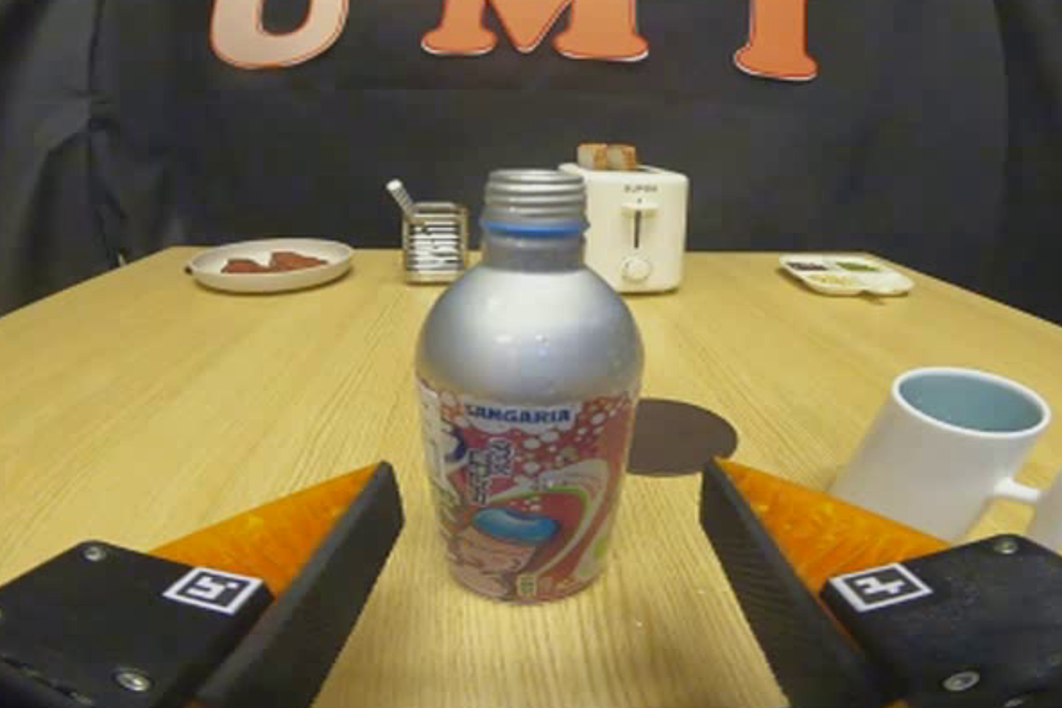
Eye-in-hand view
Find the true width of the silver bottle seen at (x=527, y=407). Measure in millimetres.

65 mm

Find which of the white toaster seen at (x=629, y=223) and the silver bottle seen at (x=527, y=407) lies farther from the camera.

The white toaster

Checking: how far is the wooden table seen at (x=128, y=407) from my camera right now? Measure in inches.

12.3 in

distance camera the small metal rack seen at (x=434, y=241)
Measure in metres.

0.649 m

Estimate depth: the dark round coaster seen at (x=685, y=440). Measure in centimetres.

31.1 cm

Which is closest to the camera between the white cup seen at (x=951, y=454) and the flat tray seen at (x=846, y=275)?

The white cup

